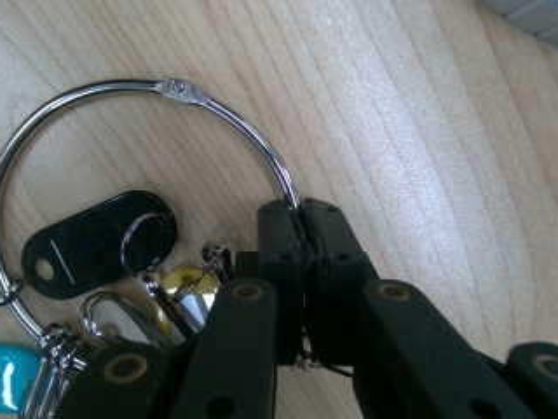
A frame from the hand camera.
How far from the spot at pixel [175, 88] is the black tag located at [100, 243], in centimeters? Roughly is fine.
5 cm
Measure the straight-line distance from the spot at pixel [4, 337] to the spot at pixel [170, 227]. Report lengths in centimeters. Roughly is fine.
6 cm
Quick one: depth of the spot at pixel [548, 170], in centimeters? Roughly is fine.
11 cm
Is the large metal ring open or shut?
Shut
Checking: how far is the spot at pixel [170, 227] from my camera right now, in centimeters? Roughly is fine.
10 cm
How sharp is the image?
Slightly soft and grainy
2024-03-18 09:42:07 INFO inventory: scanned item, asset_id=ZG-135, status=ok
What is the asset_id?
ZG-135
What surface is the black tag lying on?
A light wood-grain surface
